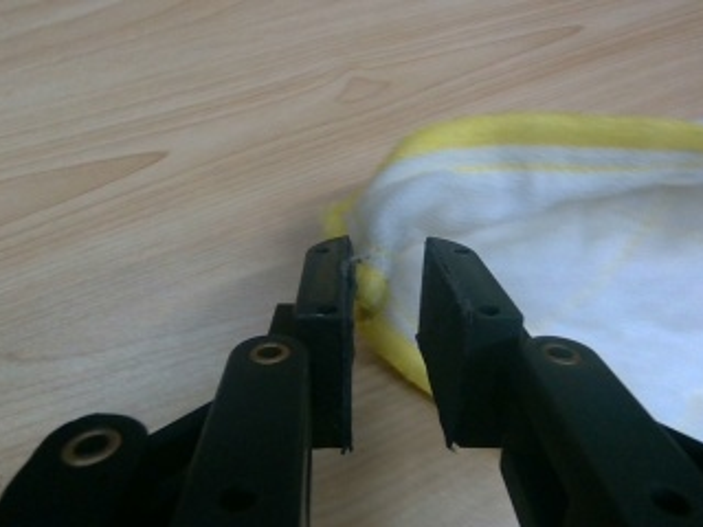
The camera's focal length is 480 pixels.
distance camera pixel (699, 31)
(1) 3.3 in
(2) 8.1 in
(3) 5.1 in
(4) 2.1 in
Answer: 2
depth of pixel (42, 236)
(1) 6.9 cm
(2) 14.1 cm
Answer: 2
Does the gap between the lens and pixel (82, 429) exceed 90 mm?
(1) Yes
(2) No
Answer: 2
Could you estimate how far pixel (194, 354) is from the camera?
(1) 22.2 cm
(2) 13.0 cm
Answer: 2
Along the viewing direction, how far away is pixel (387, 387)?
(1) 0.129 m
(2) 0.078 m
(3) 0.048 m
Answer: 1
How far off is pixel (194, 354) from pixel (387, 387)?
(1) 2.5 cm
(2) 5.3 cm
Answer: 2
